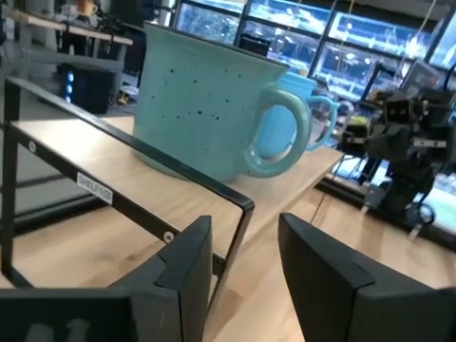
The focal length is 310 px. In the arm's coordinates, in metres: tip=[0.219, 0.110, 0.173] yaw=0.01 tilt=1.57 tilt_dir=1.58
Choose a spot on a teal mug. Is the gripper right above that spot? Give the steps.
Teal mug: pixel (209, 91)
Where the gripper would land: below the image
Offset right in the image ≈ -0.026 m
Offset up in the image ≈ 0.107 m
Image right, in the arm's axes = (cos(yaw), sin(yaw)) = (cos(0.01), sin(0.01)) = (1.000, 0.010)
Image up, in the arm's axes = (-sin(yaw), cos(yaw)) = (-0.010, 1.000)
Move = offset right × image right + offset up × image up = -0.026 × (1.000, 0.010) + 0.107 × (-0.010, 1.000) = (-0.027, 0.107) m
Target = tip + move = (0.219, 0.110) + (-0.027, 0.107) = (0.192, 0.217) m
Length of the move = √((-0.027)² + 0.107²) = 0.110 m
Lined up (within 0.02 m)? 0.110 ≥ 0.02, so no
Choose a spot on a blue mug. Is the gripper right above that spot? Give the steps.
Blue mug: pixel (279, 124)
Where the gripper would land: below the image
Offset right in the image ≈ 0.042 m
Offset up in the image ≈ 0.171 m
Image right, in the arm's axes = (cos(yaw), sin(yaw)) = (cos(0.01), sin(0.01)) = (1.000, 0.010)
Image up, in the arm's axes = (-sin(yaw), cos(yaw)) = (-0.010, 1.000)
Move = offset right × image right + offset up × image up = 0.042 × (1.000, 0.010) + 0.171 × (-0.010, 1.000) = (0.040, 0.171) m
Target = tip + move = (0.219, 0.110) + (0.040, 0.171) = (0.259, 0.281) m
Length of the move = √(0.040² + 0.171²) = 0.176 m
Lined up (within 0.02 m)? 0.176 ≥ 0.02, so no
